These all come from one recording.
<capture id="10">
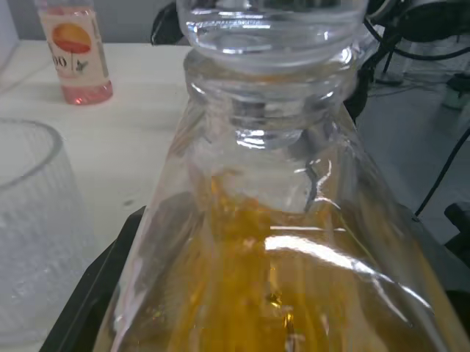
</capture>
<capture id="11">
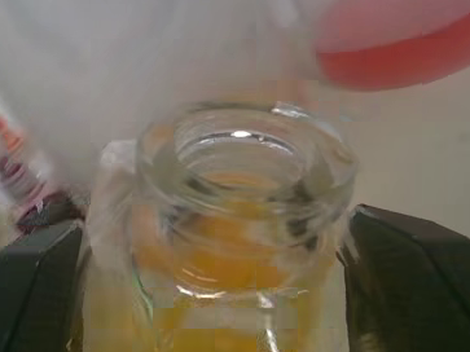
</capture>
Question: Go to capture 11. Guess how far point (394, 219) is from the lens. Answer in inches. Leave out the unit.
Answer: 3.5

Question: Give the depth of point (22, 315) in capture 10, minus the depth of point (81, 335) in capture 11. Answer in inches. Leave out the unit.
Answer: 1.7

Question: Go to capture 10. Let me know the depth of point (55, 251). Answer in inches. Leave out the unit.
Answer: 4.9

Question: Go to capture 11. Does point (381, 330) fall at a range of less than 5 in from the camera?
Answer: Yes

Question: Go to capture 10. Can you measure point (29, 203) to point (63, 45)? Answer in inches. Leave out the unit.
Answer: 11.6

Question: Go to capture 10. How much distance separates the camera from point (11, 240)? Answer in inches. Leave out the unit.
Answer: 4.2

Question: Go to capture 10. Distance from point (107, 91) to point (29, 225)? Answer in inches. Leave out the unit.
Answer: 12.1

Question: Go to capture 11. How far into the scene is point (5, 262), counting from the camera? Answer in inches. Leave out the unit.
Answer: 2.8

